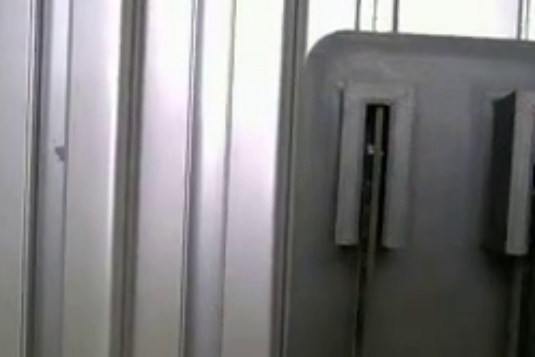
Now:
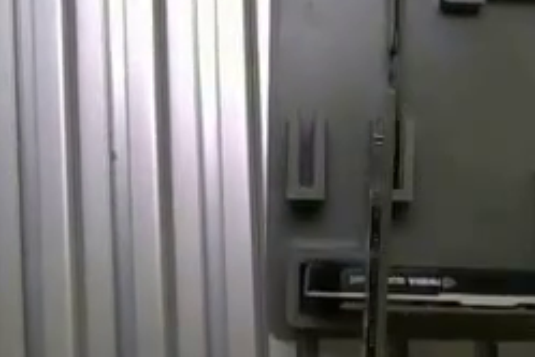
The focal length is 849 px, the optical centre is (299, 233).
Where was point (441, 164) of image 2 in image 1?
out of view
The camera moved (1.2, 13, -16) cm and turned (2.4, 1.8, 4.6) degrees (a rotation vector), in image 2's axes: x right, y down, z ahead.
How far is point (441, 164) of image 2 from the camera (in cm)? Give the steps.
Same point in image 1: out of view, so can't triangulate
Depth by eye ≈ 36.2 cm
